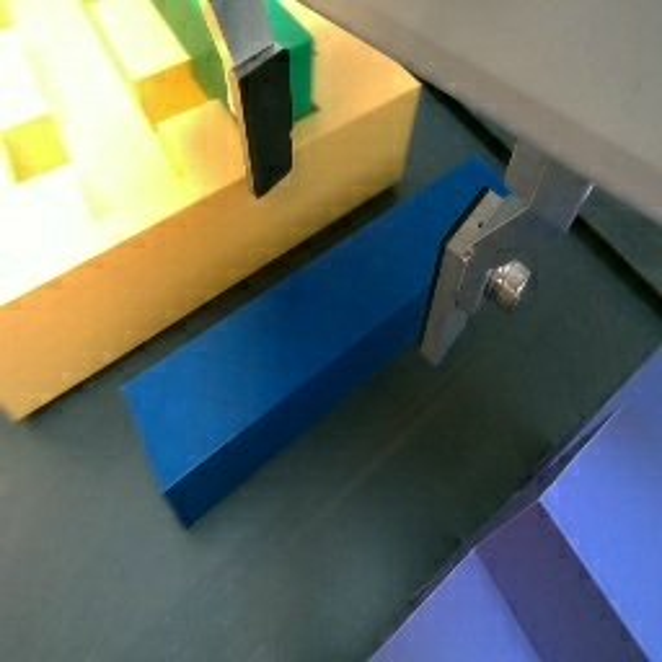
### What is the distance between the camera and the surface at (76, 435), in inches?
7.0 in

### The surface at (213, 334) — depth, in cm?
16.2 cm

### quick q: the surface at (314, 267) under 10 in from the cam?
yes

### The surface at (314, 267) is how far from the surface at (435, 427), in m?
0.081 m

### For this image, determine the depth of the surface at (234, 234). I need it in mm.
195 mm

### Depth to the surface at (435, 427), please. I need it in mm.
192 mm

